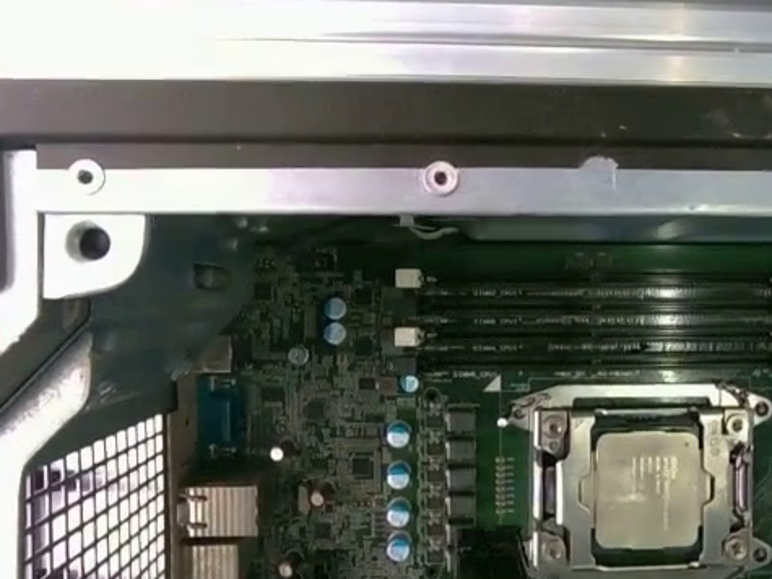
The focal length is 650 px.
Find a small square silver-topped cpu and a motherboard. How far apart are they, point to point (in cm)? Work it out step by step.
Small square silver-topped cpu: pixel (650, 482), depth ≈ 23.6 cm
Motherboard: pixel (722, 425), depth ≈ 23.9 cm
Gap across the image ≈ 3.4 cm
Depth gap = 23.9 − 23.6 = 0.3 cm
Straight-line distance = √(gap across the image² + depth gap²) = √(3.4² + 0.3²) = 3.4 cm
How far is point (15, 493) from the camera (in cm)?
10.4
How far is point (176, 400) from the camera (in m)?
0.207
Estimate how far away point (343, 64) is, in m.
0.261
